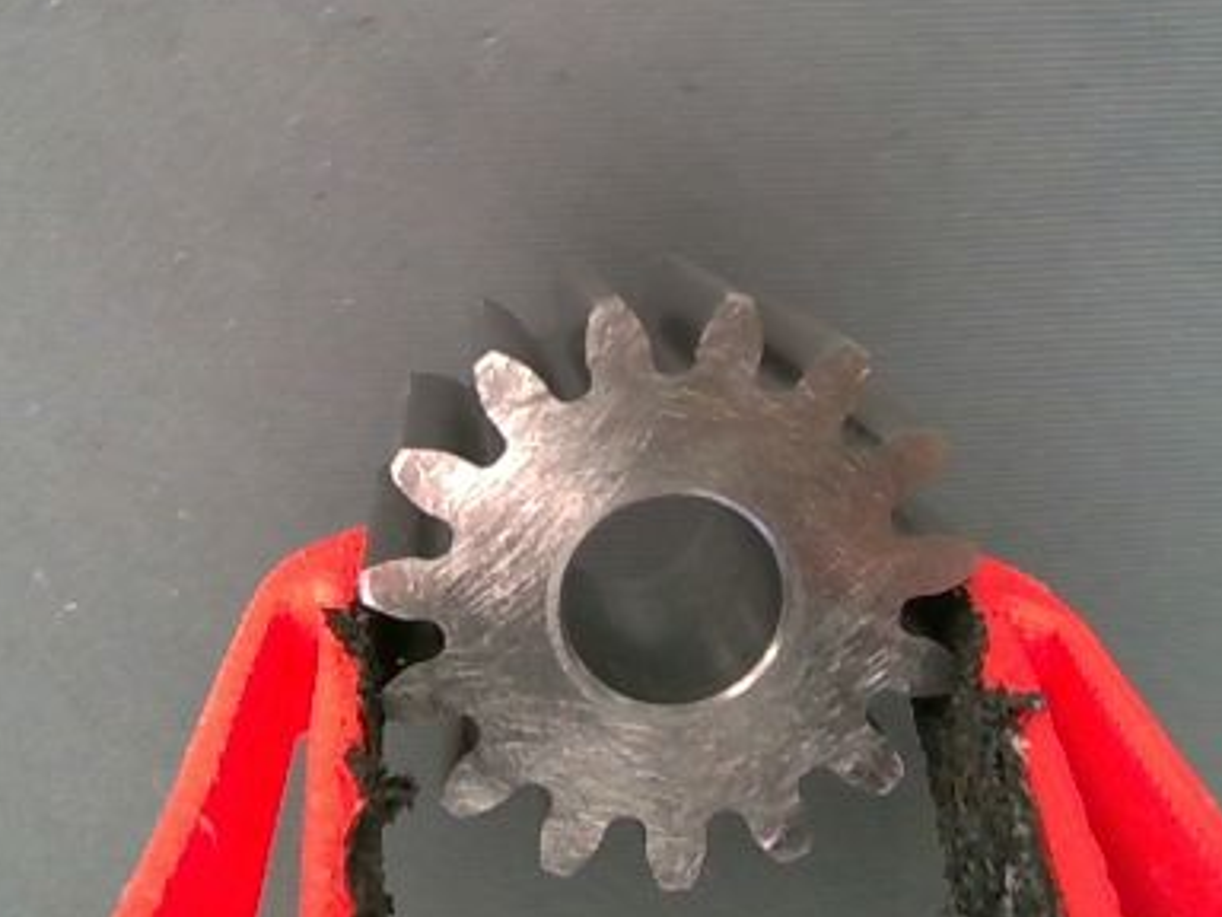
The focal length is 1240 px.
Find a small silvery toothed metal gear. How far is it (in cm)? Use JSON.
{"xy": [676, 577], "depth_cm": 9.1}
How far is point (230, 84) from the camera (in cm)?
16.4
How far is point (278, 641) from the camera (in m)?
0.08
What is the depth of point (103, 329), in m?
0.17
